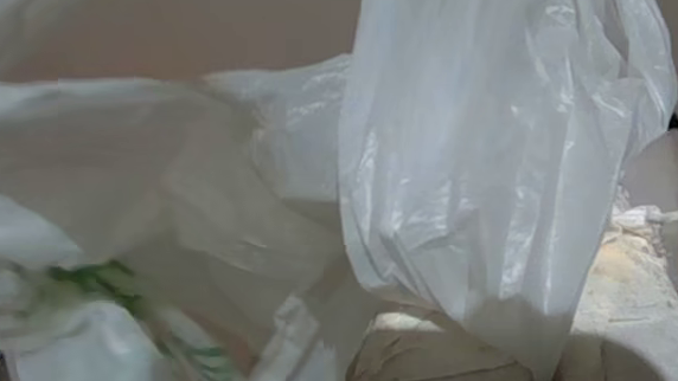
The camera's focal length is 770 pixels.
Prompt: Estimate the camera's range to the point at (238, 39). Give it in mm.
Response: 785

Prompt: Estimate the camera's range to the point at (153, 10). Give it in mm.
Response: 740

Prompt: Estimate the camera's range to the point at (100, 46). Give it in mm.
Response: 754

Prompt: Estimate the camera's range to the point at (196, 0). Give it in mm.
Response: 744

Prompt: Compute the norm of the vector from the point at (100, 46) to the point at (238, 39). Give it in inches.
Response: 5.1

